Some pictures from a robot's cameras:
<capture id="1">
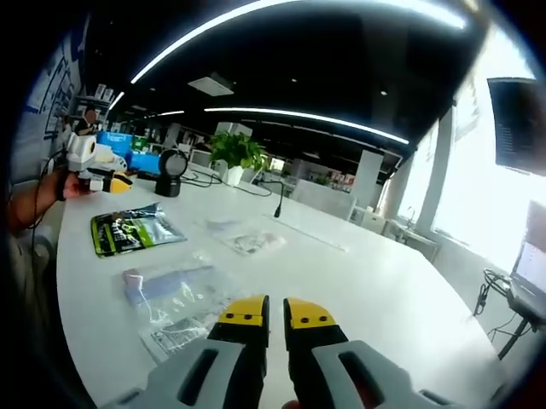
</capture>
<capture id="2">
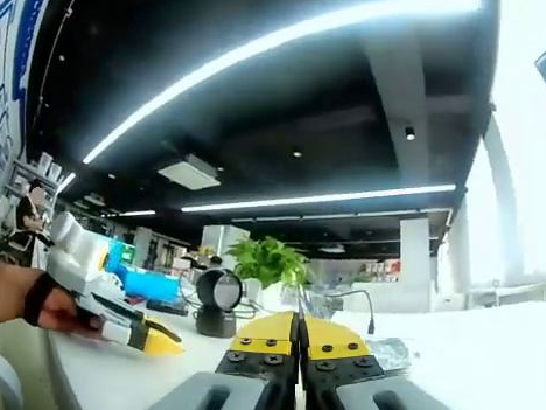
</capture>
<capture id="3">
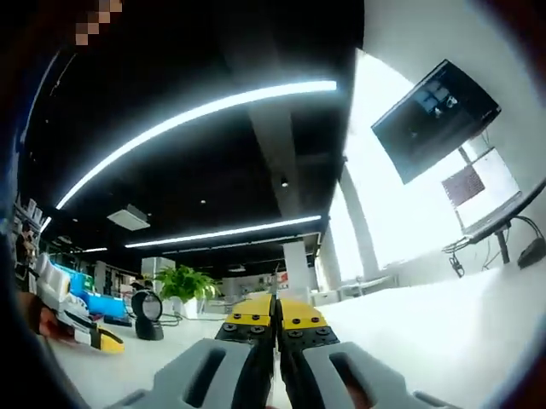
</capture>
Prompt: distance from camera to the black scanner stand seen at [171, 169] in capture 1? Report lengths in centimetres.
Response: 43.2 cm

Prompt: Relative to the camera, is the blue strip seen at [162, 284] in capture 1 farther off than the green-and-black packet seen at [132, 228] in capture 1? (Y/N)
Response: N

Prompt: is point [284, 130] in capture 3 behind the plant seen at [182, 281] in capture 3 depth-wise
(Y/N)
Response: Y

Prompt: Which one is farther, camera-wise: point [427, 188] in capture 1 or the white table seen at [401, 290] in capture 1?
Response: point [427, 188] in capture 1

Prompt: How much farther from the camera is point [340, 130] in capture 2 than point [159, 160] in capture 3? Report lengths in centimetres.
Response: 64.8 cm

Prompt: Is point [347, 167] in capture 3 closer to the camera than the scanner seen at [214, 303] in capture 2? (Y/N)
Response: N

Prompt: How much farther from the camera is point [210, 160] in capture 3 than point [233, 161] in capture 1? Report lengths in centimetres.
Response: 156.2 cm

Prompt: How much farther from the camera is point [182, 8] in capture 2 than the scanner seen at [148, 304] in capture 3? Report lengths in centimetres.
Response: 138.5 cm

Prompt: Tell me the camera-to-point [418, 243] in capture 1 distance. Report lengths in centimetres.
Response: 134.8 cm

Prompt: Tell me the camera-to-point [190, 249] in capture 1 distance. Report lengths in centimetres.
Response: 24.9 cm

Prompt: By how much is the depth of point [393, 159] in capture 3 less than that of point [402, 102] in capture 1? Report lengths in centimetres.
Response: 149.0 cm

